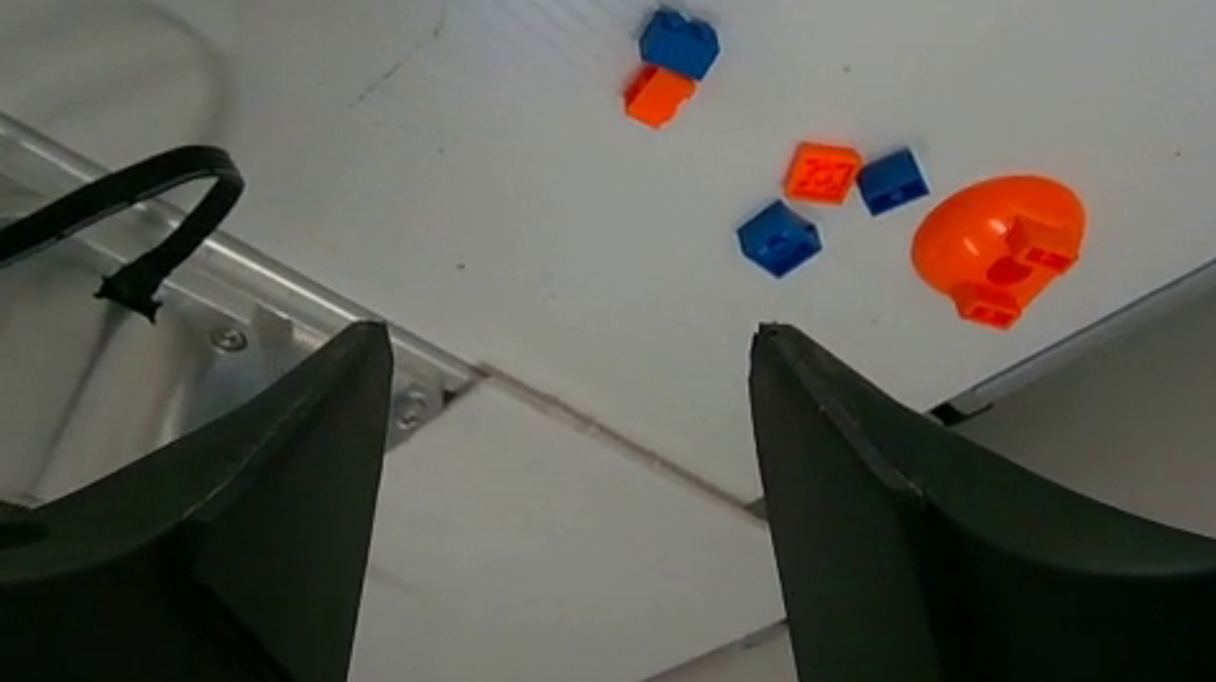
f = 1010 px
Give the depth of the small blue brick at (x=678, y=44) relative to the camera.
227 mm

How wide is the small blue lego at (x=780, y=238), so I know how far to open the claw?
18 mm

